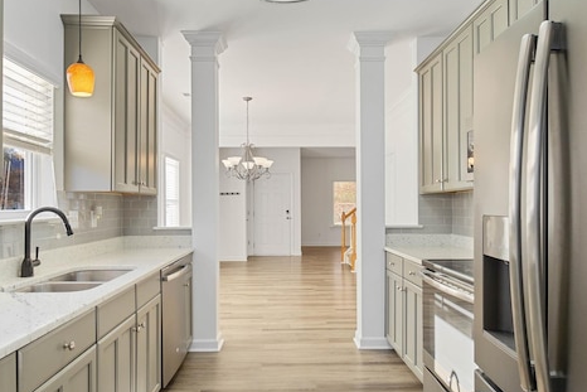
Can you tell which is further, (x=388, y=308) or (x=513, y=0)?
(x=388, y=308)

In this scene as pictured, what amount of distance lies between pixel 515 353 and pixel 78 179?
257 centimetres

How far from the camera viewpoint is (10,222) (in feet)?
6.46

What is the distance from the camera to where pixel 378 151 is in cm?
360

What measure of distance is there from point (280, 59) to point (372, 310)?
275 cm

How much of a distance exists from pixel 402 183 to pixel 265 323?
10.3ft

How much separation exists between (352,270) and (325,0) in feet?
17.4

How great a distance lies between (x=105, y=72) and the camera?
8.67ft

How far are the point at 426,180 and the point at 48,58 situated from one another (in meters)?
2.95

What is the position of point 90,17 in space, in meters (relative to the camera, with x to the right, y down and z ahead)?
(-1.33, -1.17, 2.60)

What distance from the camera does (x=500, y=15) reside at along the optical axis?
2420mm

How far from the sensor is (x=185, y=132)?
331 inches

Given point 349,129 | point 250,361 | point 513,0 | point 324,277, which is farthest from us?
point 349,129

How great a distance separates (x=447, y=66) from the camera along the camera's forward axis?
122 inches

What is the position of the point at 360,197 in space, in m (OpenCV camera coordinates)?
(0.60, 0.02, 3.60)

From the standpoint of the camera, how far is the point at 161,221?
3.78m

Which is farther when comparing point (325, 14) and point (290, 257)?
point (290, 257)

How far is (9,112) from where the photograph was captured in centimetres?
216

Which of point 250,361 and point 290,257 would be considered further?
point 290,257

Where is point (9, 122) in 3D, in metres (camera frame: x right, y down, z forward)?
(-1.56, -0.40, 2.15)

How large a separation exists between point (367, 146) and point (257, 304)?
2.51 metres

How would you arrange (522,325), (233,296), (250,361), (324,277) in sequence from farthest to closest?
(324,277), (233,296), (250,361), (522,325)

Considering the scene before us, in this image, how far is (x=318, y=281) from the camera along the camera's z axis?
21.0ft
